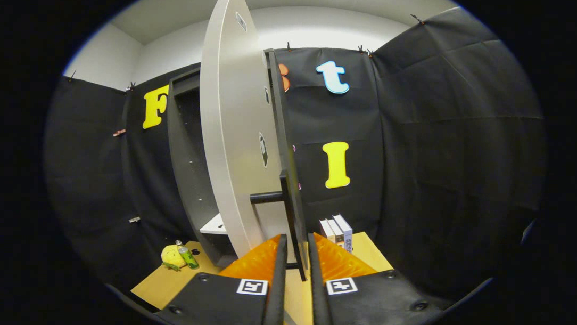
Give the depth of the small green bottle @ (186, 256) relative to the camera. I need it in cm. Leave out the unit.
57.5
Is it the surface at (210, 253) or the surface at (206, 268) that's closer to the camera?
surface at (210, 253)
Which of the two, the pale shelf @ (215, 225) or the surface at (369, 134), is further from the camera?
surface at (369, 134)
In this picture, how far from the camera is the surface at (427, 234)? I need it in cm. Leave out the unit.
60.6
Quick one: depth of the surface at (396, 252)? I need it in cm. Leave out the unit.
81.8
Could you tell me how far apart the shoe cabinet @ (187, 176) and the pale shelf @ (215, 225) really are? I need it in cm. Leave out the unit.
21.9
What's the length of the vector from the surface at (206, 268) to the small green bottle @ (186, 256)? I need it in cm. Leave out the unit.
12.9
